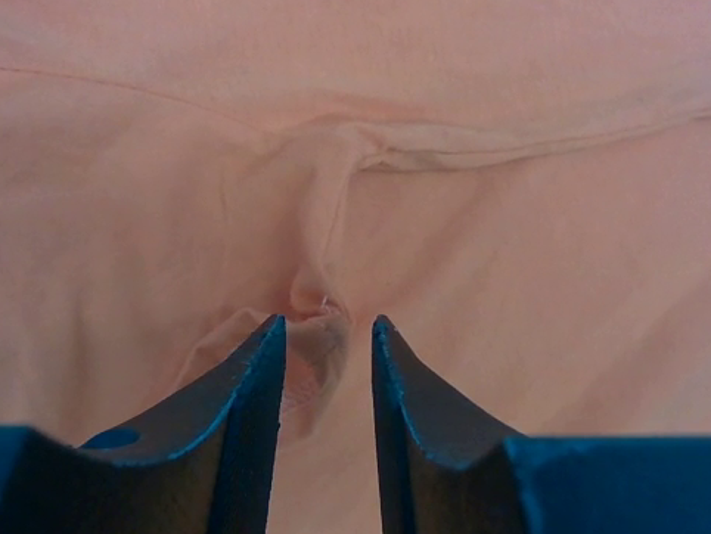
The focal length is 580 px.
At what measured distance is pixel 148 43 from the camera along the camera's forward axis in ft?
0.572

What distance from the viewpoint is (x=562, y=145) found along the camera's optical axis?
205 millimetres

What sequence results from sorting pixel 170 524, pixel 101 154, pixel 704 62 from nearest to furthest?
pixel 170 524 → pixel 101 154 → pixel 704 62

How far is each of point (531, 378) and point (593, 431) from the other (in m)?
0.035

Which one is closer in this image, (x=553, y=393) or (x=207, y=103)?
(x=207, y=103)

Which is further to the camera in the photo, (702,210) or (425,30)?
(702,210)

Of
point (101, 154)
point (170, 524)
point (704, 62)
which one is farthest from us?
point (704, 62)

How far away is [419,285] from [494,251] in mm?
30

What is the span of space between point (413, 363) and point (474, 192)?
104mm

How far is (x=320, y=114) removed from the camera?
18.7 centimetres

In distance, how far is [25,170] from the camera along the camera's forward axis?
171 millimetres

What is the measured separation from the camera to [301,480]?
199 mm

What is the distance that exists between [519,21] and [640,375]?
0.460 ft

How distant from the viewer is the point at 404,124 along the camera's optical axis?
192 mm

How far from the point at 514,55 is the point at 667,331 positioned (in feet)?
0.398

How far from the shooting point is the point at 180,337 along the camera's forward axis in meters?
0.185

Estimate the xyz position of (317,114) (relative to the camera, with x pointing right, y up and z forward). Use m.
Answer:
(-0.012, 0.050, 0.187)

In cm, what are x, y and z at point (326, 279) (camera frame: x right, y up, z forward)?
(-0.9, -0.4, 18.6)

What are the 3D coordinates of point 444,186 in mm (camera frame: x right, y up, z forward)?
(31, 28, 198)

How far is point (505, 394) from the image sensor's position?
211mm

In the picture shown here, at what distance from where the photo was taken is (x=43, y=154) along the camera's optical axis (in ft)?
0.563

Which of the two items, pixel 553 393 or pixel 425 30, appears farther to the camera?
pixel 553 393

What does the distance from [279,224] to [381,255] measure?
0.036 m
